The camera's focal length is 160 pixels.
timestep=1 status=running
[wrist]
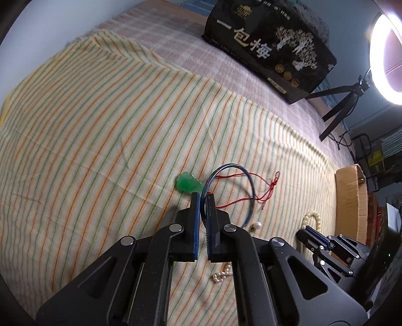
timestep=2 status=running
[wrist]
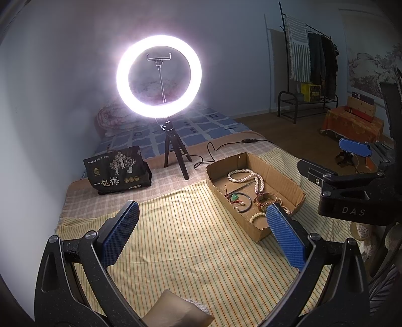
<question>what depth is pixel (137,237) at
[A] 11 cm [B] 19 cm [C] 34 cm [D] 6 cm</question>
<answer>C</answer>
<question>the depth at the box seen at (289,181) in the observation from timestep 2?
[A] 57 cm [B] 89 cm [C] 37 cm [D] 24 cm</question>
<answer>C</answer>
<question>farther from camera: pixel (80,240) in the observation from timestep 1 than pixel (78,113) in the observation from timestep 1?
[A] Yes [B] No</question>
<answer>B</answer>
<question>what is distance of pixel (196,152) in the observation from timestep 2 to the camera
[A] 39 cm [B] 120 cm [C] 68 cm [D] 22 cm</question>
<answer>C</answer>
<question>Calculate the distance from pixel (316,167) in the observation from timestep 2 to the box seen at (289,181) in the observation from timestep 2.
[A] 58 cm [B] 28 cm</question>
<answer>B</answer>
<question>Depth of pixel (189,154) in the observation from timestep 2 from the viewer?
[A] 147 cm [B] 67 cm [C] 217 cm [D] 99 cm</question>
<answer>B</answer>
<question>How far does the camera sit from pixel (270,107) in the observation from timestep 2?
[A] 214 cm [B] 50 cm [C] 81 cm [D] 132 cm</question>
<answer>A</answer>
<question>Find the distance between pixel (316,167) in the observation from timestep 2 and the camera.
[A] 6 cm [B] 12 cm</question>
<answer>B</answer>
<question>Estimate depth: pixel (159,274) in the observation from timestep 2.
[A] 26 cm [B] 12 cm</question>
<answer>A</answer>
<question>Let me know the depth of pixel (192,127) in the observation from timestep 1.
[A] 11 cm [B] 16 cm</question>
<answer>B</answer>
